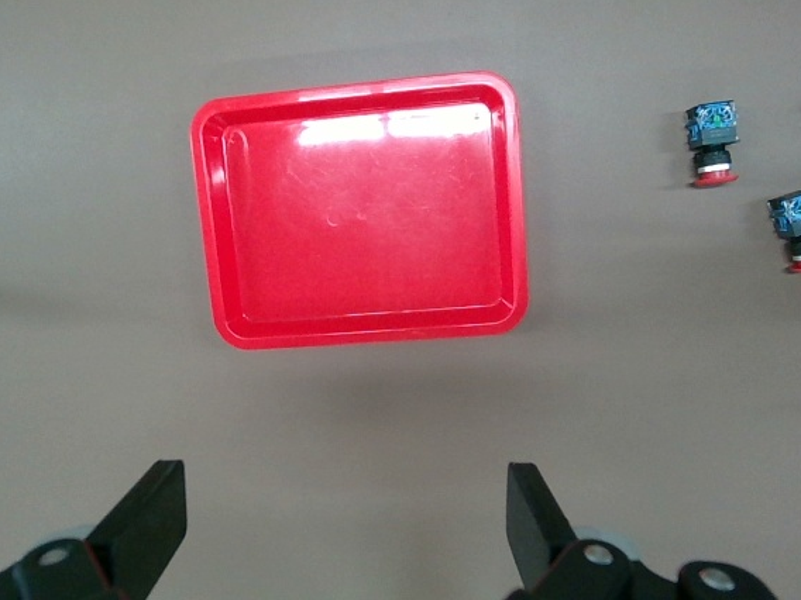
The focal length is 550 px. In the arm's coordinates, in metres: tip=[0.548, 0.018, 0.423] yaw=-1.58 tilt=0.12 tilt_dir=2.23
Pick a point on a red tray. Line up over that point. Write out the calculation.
Red tray: at (364, 333)
Going straight down, the gripper lands at: (410, 260)
Error right in the picture ≈ -0.048 m
Error up in the picture ≈ -0.073 m
Picture right, in the arm's axes = (cos(yaw), sin(yaw)) = (cos(-1.58), sin(-1.58)) = (-0.009, -1.000)
Picture up, in the arm's axes = (-sin(yaw), cos(yaw)) = (1.000, -0.009)
Move = error right * picture right + error up * picture up = -0.048 * (-0.009, -1.000) + (-0.073) * (1.000, -0.009) = (-0.073, 0.049) m
Goal = tip + move = (0.548, 0.018) + (-0.073, 0.049) = (0.475, 0.067) m
Length of the move = sqrt((-0.073)^2 + 0.049^2) = 0.088 m
Lined up to begin with (within 0.02 m)? 0.088 >= 0.02, so no
